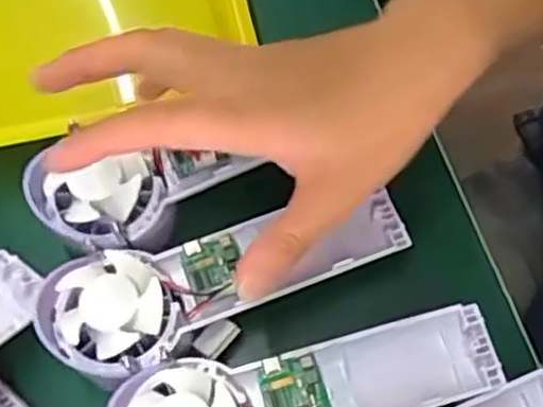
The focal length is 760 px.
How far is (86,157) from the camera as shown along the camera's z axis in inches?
12.22

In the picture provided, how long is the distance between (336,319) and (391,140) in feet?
0.386

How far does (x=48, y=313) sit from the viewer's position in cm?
35.6

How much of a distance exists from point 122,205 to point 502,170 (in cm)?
27.1

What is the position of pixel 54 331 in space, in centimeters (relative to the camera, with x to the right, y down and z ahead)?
(-10.1, 6.0, 35.7)

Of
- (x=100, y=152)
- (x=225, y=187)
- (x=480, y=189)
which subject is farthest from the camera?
(x=480, y=189)

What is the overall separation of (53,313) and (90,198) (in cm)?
5.7

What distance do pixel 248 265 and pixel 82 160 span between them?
8.0 cm

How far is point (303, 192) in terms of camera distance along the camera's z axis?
1.057 feet

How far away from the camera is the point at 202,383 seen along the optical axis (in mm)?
331

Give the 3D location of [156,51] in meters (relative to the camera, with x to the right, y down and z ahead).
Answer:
(-0.049, -0.065, 0.336)

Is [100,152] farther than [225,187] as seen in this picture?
No

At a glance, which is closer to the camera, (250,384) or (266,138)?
(266,138)

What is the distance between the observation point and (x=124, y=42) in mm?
335

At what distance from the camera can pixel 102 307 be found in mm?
346

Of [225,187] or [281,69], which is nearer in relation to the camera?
[281,69]

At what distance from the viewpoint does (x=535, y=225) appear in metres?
0.472

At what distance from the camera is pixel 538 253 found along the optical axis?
1.516ft

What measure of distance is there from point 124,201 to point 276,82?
0.099 metres

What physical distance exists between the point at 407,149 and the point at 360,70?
40mm

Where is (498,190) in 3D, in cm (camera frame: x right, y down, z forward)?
(15.2, -0.9, 50.4)

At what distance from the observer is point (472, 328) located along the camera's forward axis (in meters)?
0.349

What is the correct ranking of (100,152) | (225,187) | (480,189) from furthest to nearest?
(480,189) > (225,187) > (100,152)
